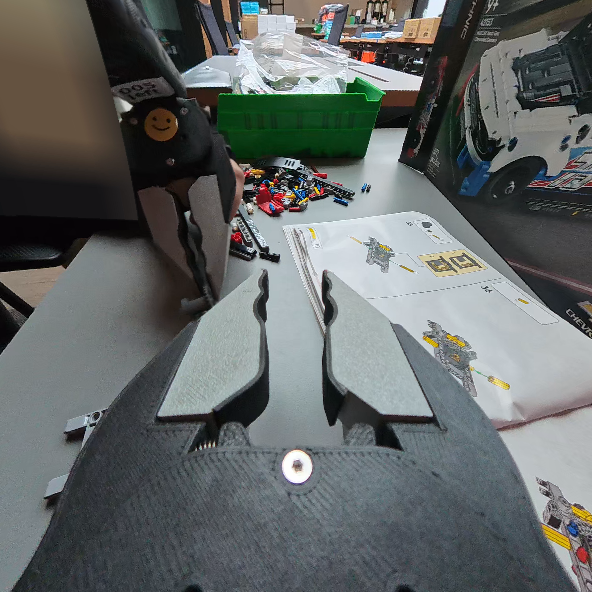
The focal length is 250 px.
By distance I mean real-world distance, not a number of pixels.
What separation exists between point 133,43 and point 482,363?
0.291 m

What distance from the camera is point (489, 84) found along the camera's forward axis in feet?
0.986

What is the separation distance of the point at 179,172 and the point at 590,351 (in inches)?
13.49

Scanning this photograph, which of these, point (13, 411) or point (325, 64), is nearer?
point (13, 411)

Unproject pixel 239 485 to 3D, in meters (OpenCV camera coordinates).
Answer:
(-0.011, 0.036, 0.047)

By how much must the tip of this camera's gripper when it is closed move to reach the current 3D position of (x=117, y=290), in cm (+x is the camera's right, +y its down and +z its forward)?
(-17.7, 0.8, 9.4)

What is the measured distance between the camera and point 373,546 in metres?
0.040

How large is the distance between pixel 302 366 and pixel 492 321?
16.6 centimetres

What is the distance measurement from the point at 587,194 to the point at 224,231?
301mm

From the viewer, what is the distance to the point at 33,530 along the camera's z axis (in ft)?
0.420

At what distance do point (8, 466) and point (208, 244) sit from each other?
0.181m

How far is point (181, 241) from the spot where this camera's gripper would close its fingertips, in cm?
10.9

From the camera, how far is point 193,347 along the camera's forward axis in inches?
3.26

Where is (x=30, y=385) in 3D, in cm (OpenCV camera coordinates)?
(-19.3, 6.5, 18.0)

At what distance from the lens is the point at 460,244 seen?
0.296 meters

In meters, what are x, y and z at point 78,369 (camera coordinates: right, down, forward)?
(-0.166, 0.056, 0.189)

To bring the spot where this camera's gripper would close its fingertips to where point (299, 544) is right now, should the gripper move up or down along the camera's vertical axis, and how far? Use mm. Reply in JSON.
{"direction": "down", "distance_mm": 54}

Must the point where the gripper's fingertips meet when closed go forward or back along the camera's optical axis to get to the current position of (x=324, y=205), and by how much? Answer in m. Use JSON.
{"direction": "forward", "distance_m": 0.214}

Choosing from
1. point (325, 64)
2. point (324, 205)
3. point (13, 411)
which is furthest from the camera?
point (325, 64)

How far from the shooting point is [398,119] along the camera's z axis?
668mm

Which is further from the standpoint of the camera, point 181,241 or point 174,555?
point 181,241

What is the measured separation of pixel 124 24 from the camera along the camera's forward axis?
0.390 ft

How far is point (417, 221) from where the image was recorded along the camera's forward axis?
1.099ft

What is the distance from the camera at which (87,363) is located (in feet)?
0.630

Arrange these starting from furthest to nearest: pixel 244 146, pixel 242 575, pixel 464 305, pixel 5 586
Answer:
pixel 244 146 → pixel 464 305 → pixel 5 586 → pixel 242 575

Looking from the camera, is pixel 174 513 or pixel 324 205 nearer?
pixel 174 513

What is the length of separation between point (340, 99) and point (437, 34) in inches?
5.94
